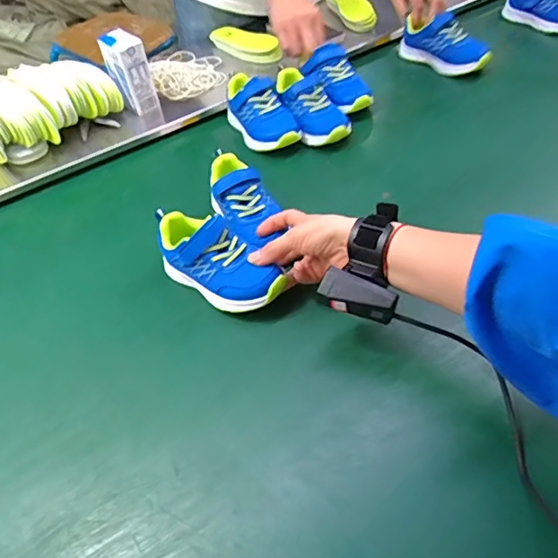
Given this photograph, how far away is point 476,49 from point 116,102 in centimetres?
58.9

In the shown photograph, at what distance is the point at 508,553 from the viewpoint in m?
0.38

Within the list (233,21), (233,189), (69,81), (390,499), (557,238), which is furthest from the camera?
(233,21)

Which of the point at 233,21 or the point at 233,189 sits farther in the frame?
the point at 233,21

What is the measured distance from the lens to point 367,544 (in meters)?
0.39

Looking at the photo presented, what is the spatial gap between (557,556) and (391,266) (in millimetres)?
248

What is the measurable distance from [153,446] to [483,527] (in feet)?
0.90

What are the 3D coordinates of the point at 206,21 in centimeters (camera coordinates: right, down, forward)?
(-13.9, -49.6, 99.9)

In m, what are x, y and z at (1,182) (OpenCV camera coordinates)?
(-0.429, -0.149, 0.800)

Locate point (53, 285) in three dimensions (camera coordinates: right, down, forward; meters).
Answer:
(-0.256, 0.008, 0.588)

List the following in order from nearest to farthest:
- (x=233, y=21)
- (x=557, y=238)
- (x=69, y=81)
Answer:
(x=557, y=238)
(x=69, y=81)
(x=233, y=21)

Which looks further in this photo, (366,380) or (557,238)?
(366,380)

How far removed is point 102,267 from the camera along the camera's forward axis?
1.978 ft

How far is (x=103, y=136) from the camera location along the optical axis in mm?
818

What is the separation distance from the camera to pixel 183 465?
440 mm

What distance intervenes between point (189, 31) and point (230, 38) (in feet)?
0.35

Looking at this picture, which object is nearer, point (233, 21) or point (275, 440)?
point (275, 440)

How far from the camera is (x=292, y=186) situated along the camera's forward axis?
0.78 meters

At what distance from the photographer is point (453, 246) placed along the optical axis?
0.43m

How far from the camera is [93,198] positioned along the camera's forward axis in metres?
0.71

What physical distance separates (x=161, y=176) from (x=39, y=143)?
184mm

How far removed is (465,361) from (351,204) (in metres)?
0.34

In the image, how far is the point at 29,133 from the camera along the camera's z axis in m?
0.73
